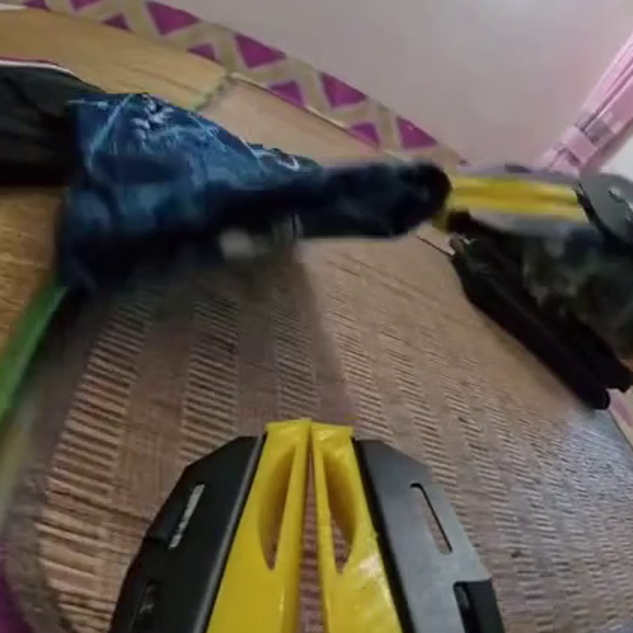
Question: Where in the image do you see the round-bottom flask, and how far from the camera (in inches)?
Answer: can't see any round-bottom flask

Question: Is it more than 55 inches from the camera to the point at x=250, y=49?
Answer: yes

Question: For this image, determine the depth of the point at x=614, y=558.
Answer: 17.6 inches

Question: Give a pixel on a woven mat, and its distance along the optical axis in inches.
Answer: x=311, y=379, 15.6 inches

